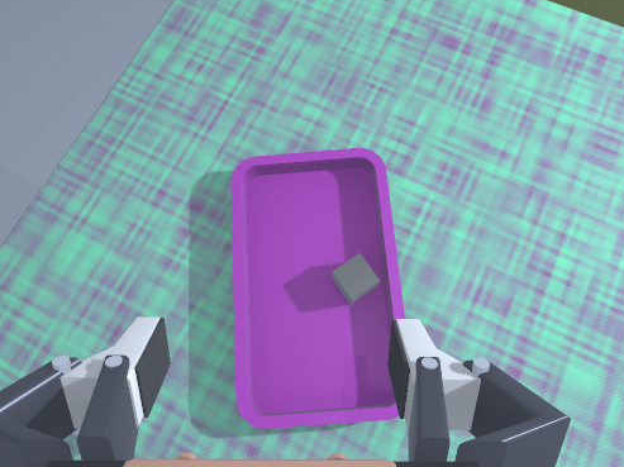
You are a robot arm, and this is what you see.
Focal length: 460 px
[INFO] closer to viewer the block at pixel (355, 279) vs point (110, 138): the block at pixel (355, 279)
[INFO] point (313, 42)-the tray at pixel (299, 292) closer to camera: the tray at pixel (299, 292)
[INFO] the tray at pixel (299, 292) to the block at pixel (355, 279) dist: 3.6 centimeters
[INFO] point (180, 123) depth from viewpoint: 29.2 centimeters
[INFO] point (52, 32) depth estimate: 114.5 centimeters
